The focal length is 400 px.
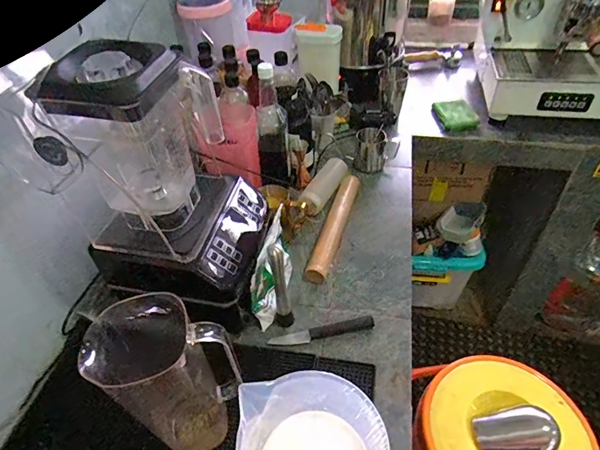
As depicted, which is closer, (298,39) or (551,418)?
(551,418)

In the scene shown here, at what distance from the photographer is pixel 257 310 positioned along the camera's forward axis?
0.70 m

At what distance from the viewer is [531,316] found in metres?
1.71

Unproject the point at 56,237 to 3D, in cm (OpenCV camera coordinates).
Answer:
(-41.1, 2.2, 67.6)

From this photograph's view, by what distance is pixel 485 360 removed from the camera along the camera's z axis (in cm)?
81.3

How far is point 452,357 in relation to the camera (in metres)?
1.81

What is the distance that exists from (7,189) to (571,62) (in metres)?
1.35

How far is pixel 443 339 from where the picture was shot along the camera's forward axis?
1.80 metres

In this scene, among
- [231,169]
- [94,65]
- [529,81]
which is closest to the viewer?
[94,65]

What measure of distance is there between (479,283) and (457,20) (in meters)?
1.03

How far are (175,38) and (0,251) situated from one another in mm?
688

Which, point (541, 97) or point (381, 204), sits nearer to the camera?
point (381, 204)

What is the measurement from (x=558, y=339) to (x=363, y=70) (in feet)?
4.63

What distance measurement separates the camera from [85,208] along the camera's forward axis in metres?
0.63

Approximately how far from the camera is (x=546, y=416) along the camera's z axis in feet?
2.35

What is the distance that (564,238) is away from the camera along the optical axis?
1436 mm

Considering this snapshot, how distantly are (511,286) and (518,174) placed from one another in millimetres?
624

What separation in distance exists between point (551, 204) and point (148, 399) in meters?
1.32

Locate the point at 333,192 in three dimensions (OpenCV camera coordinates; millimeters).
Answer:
(77, -74, 929)

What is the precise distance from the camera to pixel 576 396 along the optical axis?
1.62 metres

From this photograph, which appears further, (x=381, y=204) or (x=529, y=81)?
(x=529, y=81)

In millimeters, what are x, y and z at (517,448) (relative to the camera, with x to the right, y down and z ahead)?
(386, 396, 711)

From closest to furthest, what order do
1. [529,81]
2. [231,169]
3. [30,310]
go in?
[30,310], [231,169], [529,81]
